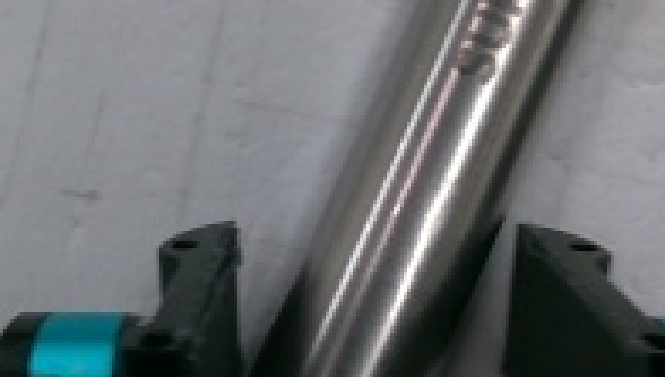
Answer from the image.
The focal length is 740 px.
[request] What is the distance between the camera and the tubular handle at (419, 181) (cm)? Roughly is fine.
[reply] It's about 9 cm away.
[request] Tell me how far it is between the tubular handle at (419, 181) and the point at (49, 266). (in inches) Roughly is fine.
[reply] Straight line: 2 in.
